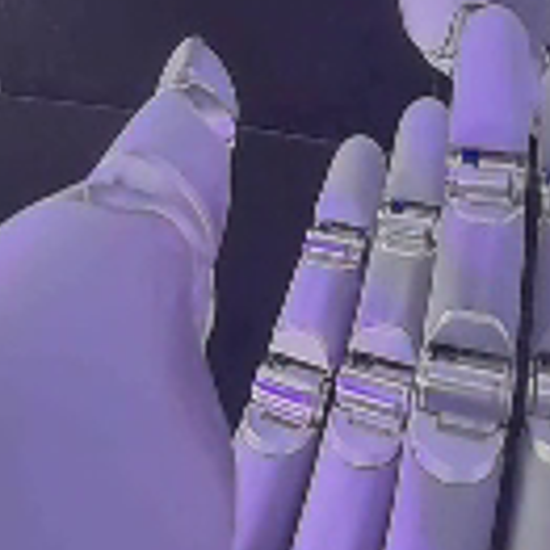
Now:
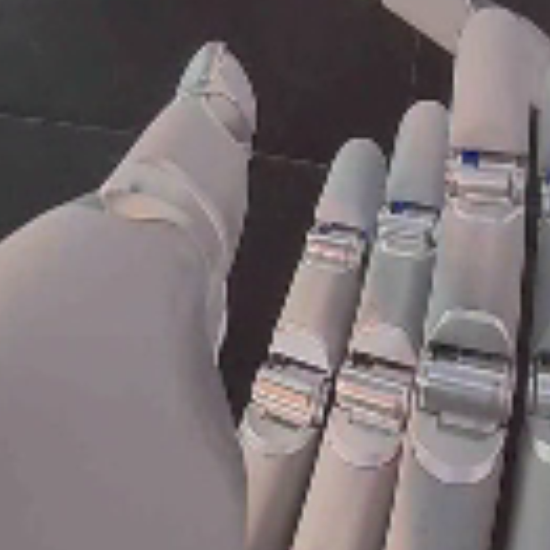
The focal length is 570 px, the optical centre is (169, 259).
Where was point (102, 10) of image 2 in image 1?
out of view
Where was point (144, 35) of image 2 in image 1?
[169, 15]
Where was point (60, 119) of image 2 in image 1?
[86, 100]
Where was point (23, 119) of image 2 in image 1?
[48, 100]
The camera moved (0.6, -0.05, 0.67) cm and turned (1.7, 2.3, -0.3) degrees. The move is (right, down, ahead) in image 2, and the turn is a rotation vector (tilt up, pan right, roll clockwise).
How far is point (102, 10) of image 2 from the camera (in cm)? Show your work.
Match in image 1: out of view, so can't triangulate
Depth ~ 95.1 cm
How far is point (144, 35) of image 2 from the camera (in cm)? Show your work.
Match in image 1: (169, 15)
Lens distortion: too large to triangulate
Depth ~ 90.7 cm
